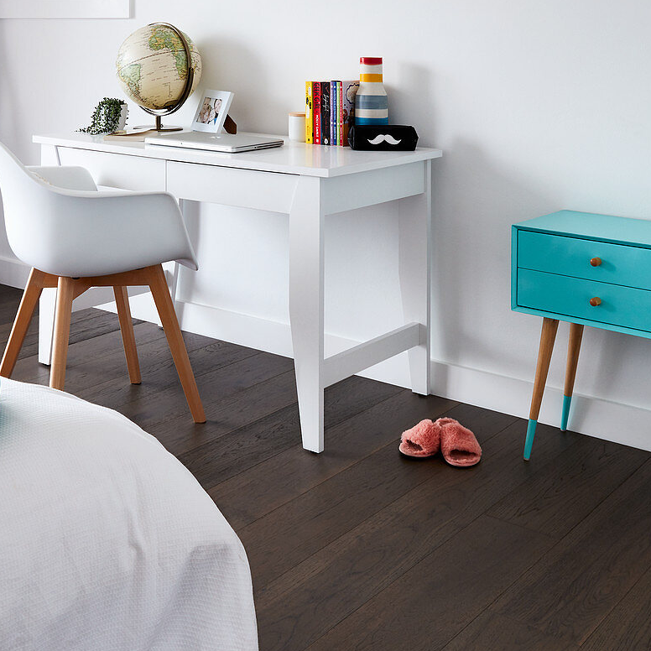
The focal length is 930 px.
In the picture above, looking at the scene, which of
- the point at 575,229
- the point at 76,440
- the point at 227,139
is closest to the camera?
the point at 76,440

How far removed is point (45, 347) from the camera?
111 inches

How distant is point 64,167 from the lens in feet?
8.81

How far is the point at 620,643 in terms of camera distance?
1589 millimetres

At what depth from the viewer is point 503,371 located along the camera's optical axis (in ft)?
8.48

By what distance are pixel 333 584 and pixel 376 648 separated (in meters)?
0.21

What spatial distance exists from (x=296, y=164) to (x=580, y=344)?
854mm

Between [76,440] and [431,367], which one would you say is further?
[431,367]

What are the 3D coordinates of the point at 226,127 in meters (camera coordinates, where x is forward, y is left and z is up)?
(2.90, 0.31, 0.62)

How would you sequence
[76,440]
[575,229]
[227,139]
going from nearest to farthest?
[76,440] < [575,229] < [227,139]

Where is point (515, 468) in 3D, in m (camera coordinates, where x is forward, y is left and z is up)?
(2.24, -0.45, -0.34)

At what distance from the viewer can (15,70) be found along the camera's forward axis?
356 centimetres

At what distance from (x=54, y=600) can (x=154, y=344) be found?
6.86 ft

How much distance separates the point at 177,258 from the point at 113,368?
0.55 meters

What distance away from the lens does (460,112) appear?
251 centimetres

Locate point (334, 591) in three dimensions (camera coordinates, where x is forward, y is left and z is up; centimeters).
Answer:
(172, -2, -49)

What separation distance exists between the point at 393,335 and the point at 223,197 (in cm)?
59

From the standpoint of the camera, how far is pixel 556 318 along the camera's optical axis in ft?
7.10

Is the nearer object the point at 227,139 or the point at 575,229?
the point at 575,229

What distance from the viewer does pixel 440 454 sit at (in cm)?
232

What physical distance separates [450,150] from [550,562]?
118cm

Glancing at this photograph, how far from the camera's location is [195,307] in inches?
125

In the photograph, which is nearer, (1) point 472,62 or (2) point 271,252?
(1) point 472,62
